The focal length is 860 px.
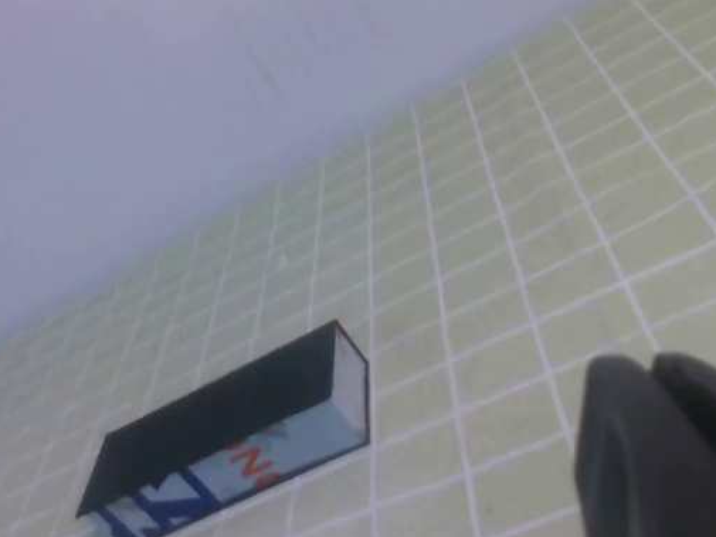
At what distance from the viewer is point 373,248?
63.4cm

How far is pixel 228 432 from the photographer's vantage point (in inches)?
17.98

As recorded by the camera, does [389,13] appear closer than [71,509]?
No

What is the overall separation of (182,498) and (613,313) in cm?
24.9

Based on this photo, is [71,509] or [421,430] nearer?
[421,430]

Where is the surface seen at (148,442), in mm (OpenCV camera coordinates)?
(-121, 101, 494)

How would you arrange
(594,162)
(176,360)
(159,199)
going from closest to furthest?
(594,162) < (176,360) < (159,199)

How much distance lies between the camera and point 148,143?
0.797 m

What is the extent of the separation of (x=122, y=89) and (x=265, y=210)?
0.557 feet

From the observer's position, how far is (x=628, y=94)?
23.83 inches

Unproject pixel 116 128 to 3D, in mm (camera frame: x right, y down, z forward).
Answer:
(-223, -130, 788)

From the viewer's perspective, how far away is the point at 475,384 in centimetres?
45.0

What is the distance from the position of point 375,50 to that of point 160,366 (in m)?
0.328

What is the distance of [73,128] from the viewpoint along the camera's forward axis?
788 millimetres

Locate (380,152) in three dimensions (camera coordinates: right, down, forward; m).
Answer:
(0.020, -0.104, 0.769)

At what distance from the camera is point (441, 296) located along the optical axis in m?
0.528

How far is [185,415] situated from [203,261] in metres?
0.333

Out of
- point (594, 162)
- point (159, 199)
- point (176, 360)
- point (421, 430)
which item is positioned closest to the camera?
point (421, 430)

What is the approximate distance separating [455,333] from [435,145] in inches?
10.62

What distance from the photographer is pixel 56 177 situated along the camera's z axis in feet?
2.676

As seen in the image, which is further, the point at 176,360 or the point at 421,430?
the point at 176,360

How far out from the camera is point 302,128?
31.25 inches

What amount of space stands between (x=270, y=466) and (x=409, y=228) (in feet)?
0.760
